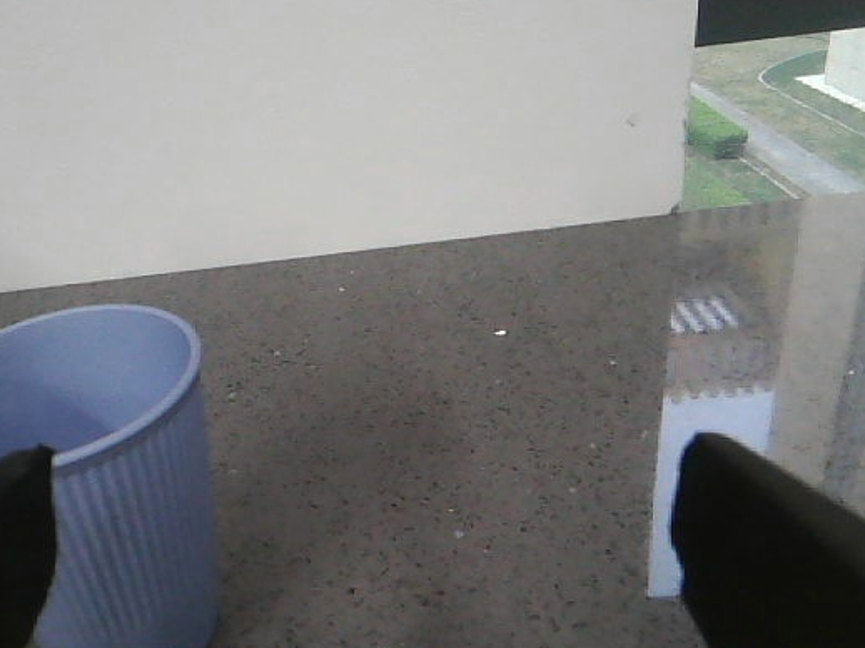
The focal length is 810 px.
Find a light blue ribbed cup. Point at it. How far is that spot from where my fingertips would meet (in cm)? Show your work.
Where the fingertips would meet: at (375, 500), depth ≈ 11.7 cm
Light blue ribbed cup: at (94, 383), depth ≈ 28.1 cm
Ahead = object depth - fingertip depth = 28.1 - 11.7 = 16.4 cm
Right of the fingertips ≈ -9.5 cm
Down from the fingertips ≈ 0.4 cm
Straight-line distance = √(ahead² + right² + down²) = √(16.4² + (-9.5)² + 0.4²) = 19.0 cm
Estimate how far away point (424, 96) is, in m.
0.50
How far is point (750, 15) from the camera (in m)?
0.82
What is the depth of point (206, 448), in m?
0.26
